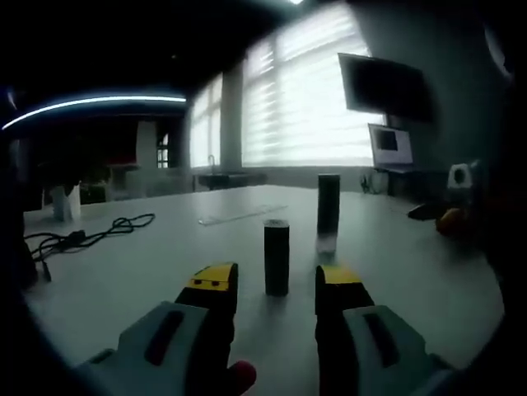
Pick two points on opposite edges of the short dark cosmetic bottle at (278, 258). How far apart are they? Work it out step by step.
Actual size ≈ 2.3 cm
Edges: (264, 258), (289, 258)
Apparent size = 289 − 264 = 25 px
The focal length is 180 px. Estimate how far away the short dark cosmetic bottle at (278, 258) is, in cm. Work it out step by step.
Depth = focal length × actual size ÷ apparent size = 180 × 2.3 ÷ 25 = 16.6 cm
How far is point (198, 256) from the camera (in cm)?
24.1
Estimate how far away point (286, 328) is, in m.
0.113
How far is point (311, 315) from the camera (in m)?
0.126
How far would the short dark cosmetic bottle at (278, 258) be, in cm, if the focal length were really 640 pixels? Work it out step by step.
Depth = focal length × actual size ÷ apparent size = 640 × 2.3 ÷ 25 = 58.9 cm
